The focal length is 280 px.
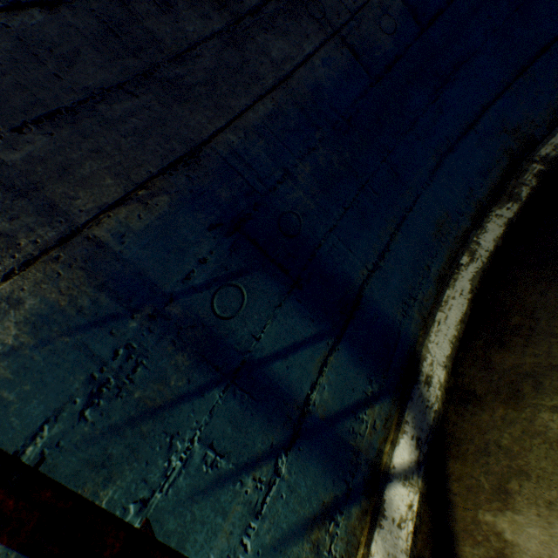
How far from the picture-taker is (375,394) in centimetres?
126

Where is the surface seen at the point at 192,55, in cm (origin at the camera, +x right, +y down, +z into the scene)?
(-38, -98, 122)

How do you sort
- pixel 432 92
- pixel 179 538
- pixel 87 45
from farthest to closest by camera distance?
pixel 432 92, pixel 87 45, pixel 179 538

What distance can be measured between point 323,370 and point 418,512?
0.64 metres

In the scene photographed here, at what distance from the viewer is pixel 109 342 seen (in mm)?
806

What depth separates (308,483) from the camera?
985 mm

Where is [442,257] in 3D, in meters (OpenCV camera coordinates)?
(1.01, -0.13, 1.72)

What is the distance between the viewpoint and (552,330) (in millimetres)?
1192

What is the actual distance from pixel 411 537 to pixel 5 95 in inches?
79.5

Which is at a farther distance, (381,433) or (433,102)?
(433,102)

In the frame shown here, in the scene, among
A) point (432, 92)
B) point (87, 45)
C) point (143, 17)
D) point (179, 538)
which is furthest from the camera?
point (432, 92)

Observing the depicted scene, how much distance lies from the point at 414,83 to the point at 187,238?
171 centimetres

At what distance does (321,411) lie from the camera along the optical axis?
3.60ft

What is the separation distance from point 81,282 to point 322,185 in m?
1.10

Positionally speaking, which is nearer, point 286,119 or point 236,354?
point 236,354

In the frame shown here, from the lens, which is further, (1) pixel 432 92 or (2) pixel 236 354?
(1) pixel 432 92

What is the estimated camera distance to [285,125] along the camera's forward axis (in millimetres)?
1378

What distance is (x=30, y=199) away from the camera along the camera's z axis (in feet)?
2.67

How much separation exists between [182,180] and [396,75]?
4.90 feet

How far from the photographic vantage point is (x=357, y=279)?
140 cm

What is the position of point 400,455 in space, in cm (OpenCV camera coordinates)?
(52, 75, 119)

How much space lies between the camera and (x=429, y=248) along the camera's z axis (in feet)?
5.52

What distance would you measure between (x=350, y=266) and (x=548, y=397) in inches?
35.2
